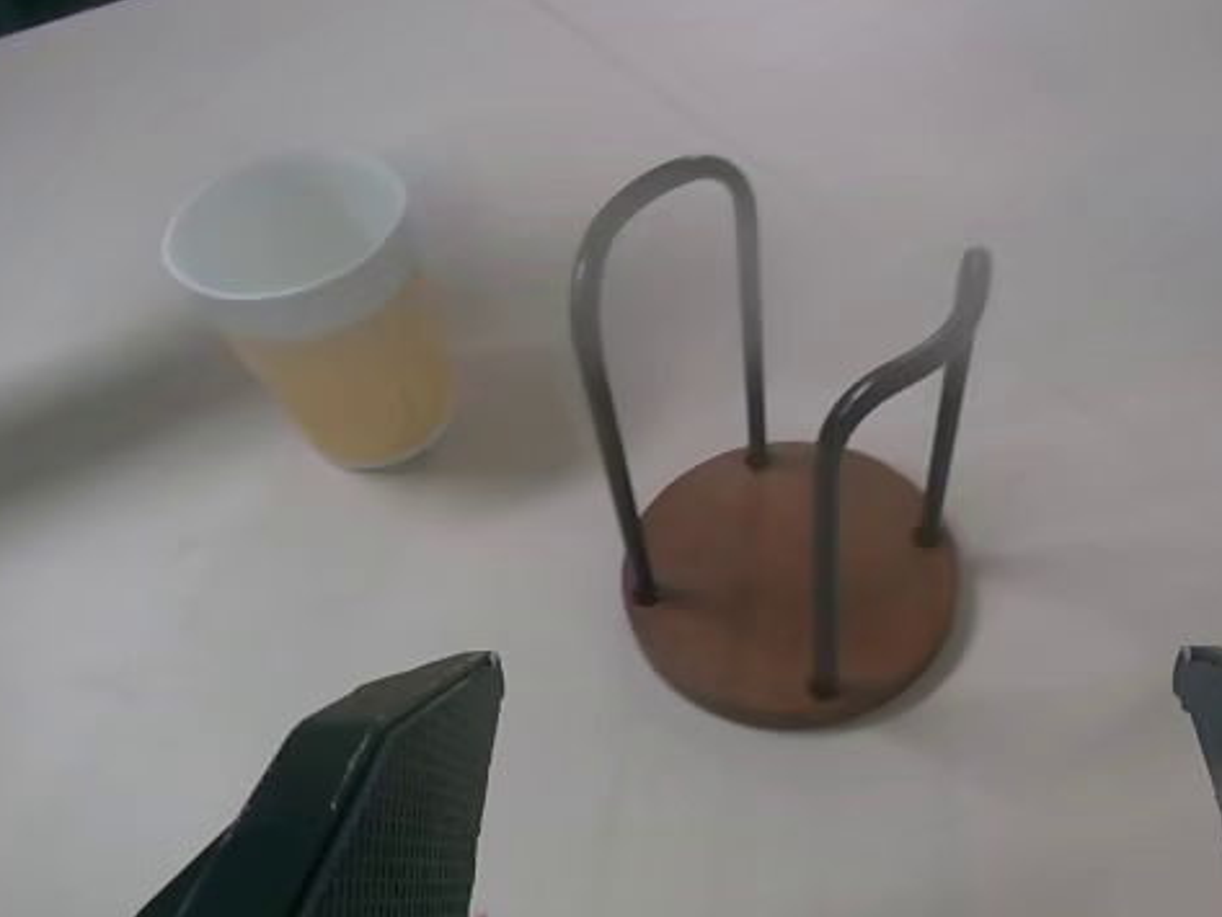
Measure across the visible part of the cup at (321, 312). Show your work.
Physical size ≈ 6.4 cm
Edges: (251, 369), (409, 243)
Size in pixels = √((409 - 251)² + (369 - 243)²) = 202 px
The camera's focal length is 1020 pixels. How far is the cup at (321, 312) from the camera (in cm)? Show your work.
Distance from the camera = focal length · physical size / size in pixels = 1020 · 6.4 / 202 = 32.3 cm
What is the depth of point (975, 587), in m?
0.313
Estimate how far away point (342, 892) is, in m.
0.065
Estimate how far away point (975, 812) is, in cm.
27.5
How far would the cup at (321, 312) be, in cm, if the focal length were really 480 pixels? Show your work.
Distance from the camera = focal length · physical size / size in pixels = 480 · 6.4 / 202 = 15.2 cm
